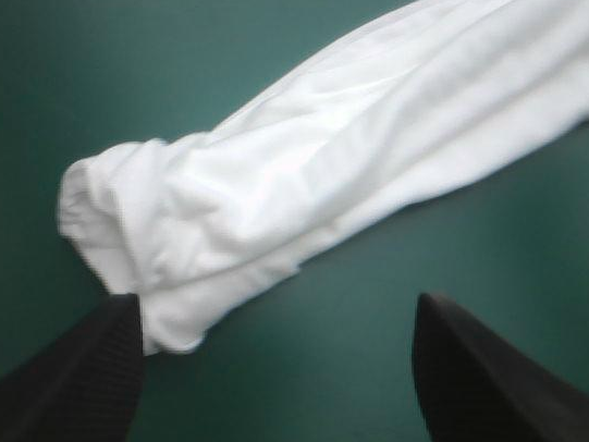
Please report the distance between the lens and the surface at (74, 241). Tell me briefly. The surface at (74, 241) has a depth from the camera of 30.9 cm.
Range to the surface at (275, 156)? Tell me briefly. The estimated depth of the surface at (275, 156) from the camera is 31.3 cm.
The surface at (21, 247) — depth? Tell me briefly. From the viewpoint of this photo, the surface at (21, 247) is 32.8 cm away.
